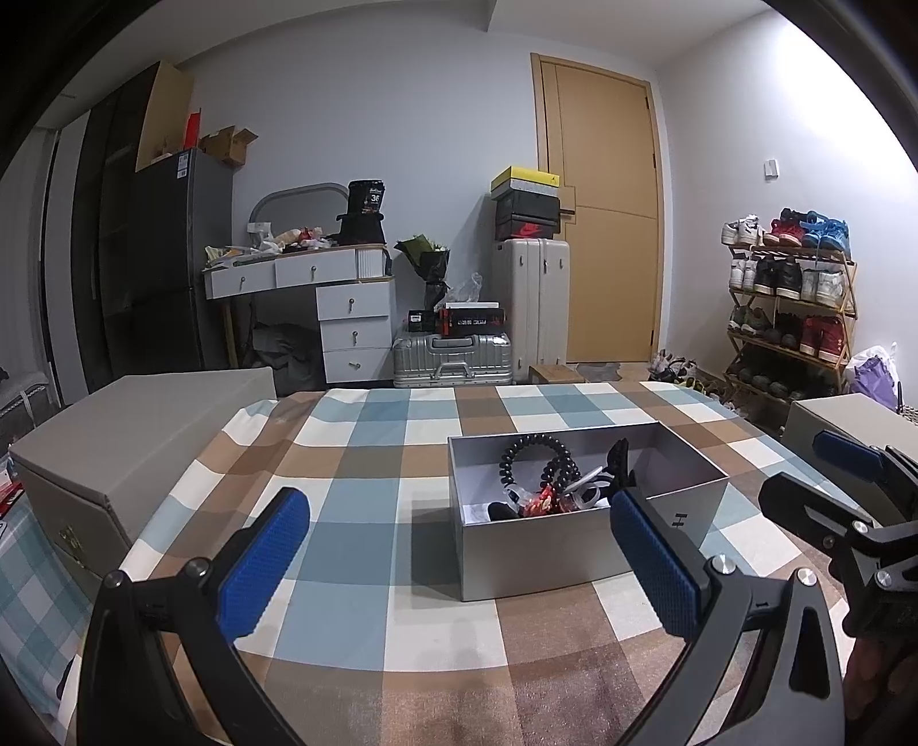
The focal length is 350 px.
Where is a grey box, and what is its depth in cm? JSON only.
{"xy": [527, 555], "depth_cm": 17.3}
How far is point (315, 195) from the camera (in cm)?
162.4
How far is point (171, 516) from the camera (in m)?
0.218
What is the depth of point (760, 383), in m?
1.118
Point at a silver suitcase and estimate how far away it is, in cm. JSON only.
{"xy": [422, 358], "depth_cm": 136.4}
